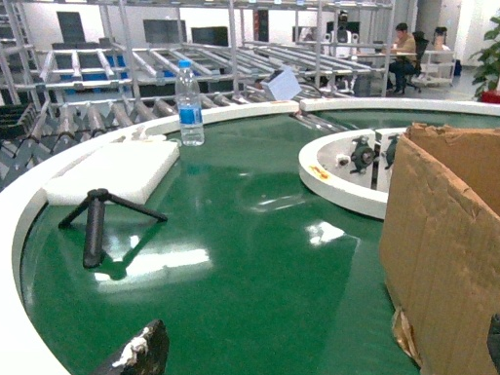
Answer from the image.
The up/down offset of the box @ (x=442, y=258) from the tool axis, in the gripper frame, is 10 centimetres down.
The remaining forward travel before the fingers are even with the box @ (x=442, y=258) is 18 centimetres.
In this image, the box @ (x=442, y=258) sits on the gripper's right.
